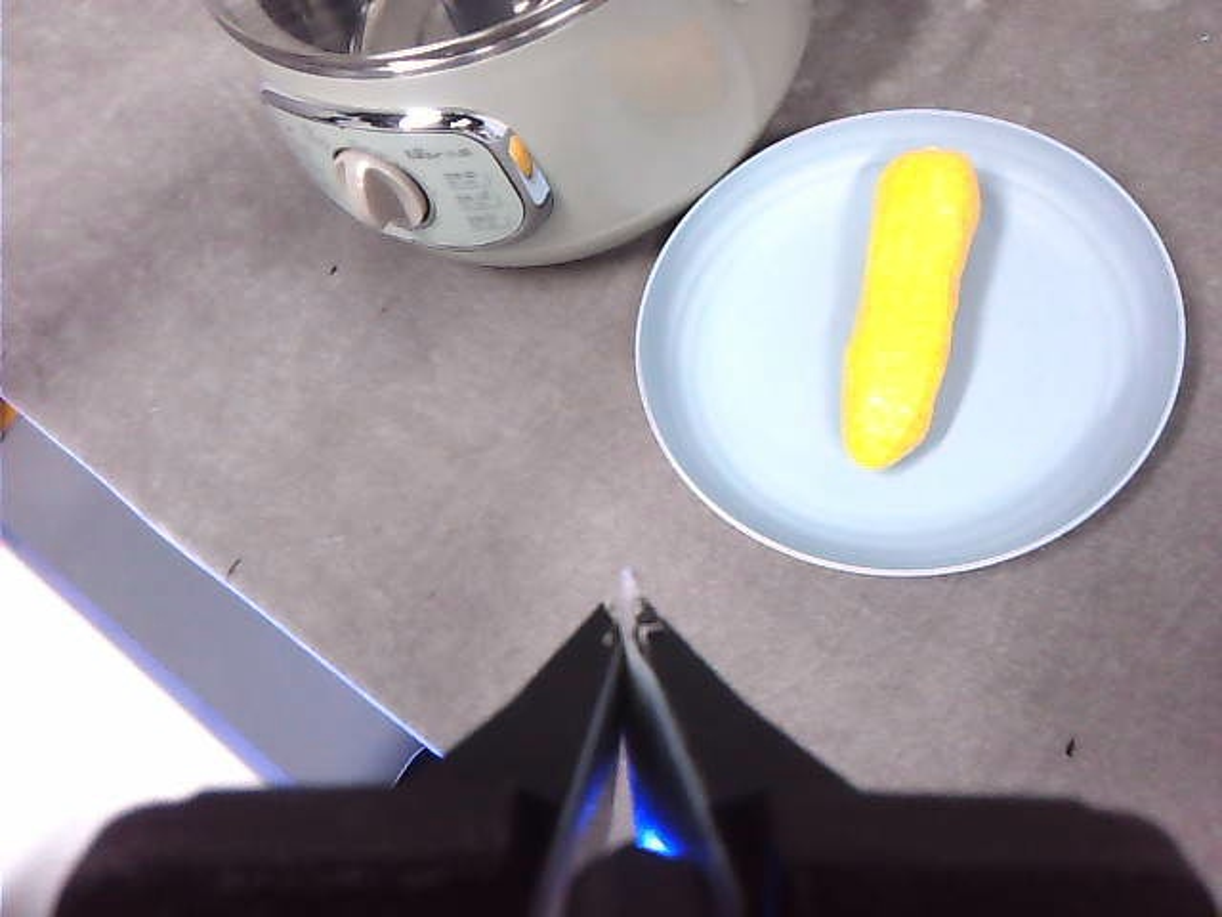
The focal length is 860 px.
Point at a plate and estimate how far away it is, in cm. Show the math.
Pixel: (1070, 478)
Opposite edges: (637, 358), (1184, 328)
Apparent size = √((1184 − 637)² + (358 − 328)²) = 548 px
Real size ≈ 19.9 cm
Distance = focal length × real size ÷ apparent size = 860 × 19.9 ÷ 548 = 31.2 cm
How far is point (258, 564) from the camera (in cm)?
39.1
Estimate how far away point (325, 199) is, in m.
0.47
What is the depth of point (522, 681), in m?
0.34
